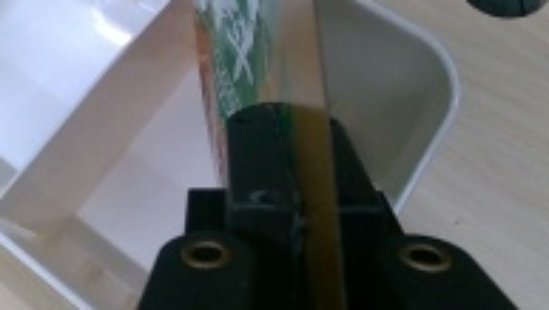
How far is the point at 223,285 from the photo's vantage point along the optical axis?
0.066 metres

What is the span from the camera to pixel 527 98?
0.307 metres

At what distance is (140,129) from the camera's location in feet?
0.964

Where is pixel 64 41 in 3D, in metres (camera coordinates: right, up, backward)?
(-0.110, 0.060, -0.312)

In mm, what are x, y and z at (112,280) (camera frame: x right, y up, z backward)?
(-73, -56, -277)

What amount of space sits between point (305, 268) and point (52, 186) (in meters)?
0.192

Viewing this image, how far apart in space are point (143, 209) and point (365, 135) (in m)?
0.106

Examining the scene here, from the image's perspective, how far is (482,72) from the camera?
311 mm

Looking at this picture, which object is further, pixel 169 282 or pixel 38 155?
pixel 38 155

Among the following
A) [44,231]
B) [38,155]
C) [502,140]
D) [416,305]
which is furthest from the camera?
[502,140]

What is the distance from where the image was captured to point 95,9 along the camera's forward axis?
0.317 meters

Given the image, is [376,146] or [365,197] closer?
[365,197]

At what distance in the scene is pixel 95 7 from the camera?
318 mm

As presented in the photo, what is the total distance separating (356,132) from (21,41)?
0.179 metres

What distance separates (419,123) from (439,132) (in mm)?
39

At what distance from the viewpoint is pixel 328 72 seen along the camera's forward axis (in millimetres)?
264

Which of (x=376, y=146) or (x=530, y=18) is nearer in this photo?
(x=376, y=146)

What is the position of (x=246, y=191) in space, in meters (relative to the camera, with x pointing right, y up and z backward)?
(-0.004, -0.005, -0.082)

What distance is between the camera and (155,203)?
0.937ft

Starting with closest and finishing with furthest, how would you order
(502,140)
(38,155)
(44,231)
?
(38,155) → (44,231) → (502,140)

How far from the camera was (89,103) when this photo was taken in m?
0.238

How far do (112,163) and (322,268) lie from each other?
0.226 meters

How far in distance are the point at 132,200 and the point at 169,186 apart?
0.061ft
